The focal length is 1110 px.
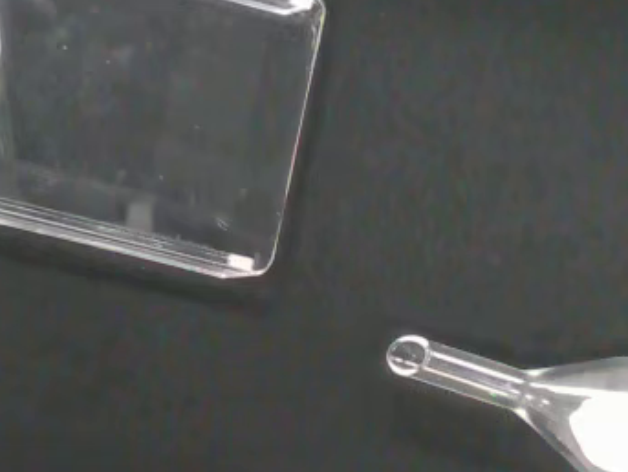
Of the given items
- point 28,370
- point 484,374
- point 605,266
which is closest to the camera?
point 28,370

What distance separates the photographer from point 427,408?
314mm

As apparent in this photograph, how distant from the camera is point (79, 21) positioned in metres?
0.331

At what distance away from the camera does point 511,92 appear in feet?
1.157

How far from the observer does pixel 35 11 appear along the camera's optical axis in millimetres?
329

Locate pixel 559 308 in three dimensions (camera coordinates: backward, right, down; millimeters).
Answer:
(-331, 70, 21)

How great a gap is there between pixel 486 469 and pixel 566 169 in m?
0.096

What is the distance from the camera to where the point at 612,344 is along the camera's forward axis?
0.331 meters

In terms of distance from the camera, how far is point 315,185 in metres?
0.329

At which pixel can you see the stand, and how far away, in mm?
(105,116), 323 mm

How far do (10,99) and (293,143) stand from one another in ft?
0.276

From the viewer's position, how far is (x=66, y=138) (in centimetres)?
31.8

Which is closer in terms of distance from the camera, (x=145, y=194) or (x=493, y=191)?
(x=145, y=194)

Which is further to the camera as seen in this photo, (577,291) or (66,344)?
(577,291)

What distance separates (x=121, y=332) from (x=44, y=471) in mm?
41

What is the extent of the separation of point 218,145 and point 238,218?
0.077 feet

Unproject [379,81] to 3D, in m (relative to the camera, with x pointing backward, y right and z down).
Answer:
(-0.345, 0.020, -0.048)

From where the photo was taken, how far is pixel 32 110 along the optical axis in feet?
1.046
